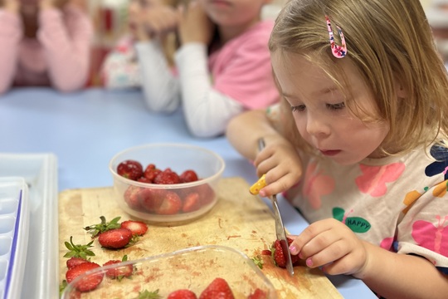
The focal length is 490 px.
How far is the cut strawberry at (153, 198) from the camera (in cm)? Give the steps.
Endpoints: (139, 193), (167, 193)
Actual size ≈ 4.3 cm
Size in the image = 167 - 139 = 28 px
Depth = focal length · actual size / size in the image = 490 · 4.3 / 28 = 75.2 cm
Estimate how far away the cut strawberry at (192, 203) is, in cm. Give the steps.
Endpoints: (191, 193), (191, 211)
Actual size ≈ 3.0 cm
Size in the image = 211 - 193 = 18 px
Depth = focal length · actual size / size in the image = 490 · 3.0 / 18 = 81.7 cm
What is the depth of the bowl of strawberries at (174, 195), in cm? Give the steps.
Endpoints: (109, 167), (224, 167)
Actual size ≈ 18.7 cm
Size in the image = 224 - 109 = 115 px
Depth = focal length · actual size / size in the image = 490 · 18.7 / 115 = 79.7 cm
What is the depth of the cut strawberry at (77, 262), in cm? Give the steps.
Endpoints: (66, 266), (86, 259)
Actual size ≈ 2.8 cm
Size in the image = √((86 - 66)² + (266 - 259)²) = 21 px
Depth = focal length · actual size / size in the image = 490 · 2.8 / 21 = 65.3 cm
